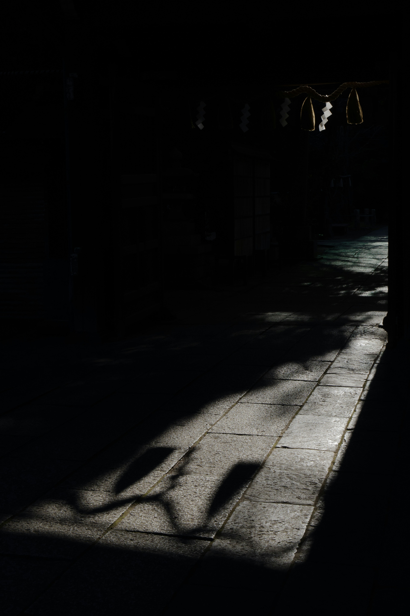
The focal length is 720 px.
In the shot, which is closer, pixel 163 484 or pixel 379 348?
pixel 163 484

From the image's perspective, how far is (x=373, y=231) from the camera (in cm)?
3209

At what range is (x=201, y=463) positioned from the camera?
4363 mm

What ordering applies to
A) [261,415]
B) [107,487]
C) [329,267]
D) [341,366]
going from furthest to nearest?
[329,267], [341,366], [261,415], [107,487]

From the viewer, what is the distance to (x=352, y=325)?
363 inches

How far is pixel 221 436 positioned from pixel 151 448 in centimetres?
50

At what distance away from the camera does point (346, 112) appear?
12.2 m

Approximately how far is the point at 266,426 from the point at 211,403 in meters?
0.75

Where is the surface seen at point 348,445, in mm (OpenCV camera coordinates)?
(933, 891, 4676)

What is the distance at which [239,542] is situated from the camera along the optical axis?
10.9 ft

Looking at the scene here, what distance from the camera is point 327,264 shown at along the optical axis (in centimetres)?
1789

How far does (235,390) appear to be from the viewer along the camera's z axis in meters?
6.14

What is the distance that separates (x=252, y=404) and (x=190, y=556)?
2.57 m

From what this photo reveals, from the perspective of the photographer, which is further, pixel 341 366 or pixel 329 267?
pixel 329 267

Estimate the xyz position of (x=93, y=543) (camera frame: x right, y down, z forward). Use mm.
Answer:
(-517, 1087, 3324)

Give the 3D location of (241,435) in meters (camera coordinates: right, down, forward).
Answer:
(0.25, 0.87, 4.91)

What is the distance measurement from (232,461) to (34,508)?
1.24 metres

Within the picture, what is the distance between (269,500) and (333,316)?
6.38 meters

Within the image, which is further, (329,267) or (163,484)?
(329,267)

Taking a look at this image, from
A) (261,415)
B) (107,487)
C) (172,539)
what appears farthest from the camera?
(261,415)

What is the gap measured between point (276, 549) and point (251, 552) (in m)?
0.12

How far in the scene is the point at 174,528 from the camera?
3477 millimetres

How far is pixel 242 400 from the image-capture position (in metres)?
5.80
